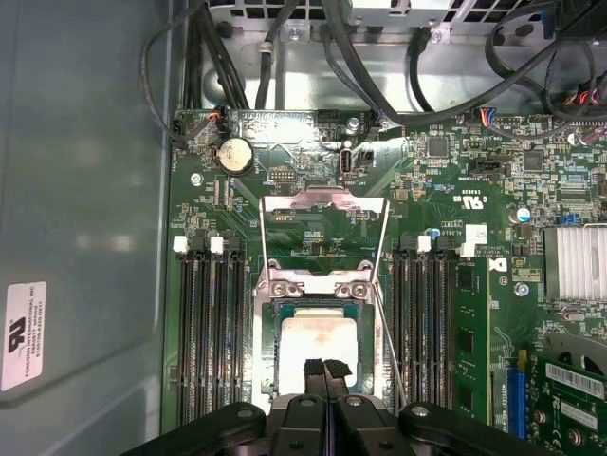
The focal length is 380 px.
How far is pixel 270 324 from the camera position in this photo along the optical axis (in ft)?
0.72

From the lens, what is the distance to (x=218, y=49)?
9.43 inches

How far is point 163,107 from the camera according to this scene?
22.1 centimetres

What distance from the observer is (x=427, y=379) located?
0.712 feet

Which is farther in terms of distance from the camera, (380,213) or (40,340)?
(380,213)

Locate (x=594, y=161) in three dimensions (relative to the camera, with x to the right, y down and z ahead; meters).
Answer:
(0.180, -0.043, 0.228)

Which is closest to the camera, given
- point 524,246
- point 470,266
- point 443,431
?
point 443,431

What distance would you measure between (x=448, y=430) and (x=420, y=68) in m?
0.22

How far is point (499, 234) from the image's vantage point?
0.739 feet

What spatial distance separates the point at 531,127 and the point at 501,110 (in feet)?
0.07

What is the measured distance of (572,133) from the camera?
0.754 feet

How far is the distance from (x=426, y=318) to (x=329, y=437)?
5.03 inches

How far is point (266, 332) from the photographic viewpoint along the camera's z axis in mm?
218

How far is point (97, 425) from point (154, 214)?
10.7 centimetres

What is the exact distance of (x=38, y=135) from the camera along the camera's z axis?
118 millimetres

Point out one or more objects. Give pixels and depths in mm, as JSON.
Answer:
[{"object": "green motherboard", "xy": [446, 190], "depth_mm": 227}, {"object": "cpu cover", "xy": [322, 201], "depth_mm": 226}]

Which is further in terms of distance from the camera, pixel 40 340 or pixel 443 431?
pixel 40 340

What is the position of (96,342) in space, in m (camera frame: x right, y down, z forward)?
(-0.084, 0.045, 0.154)
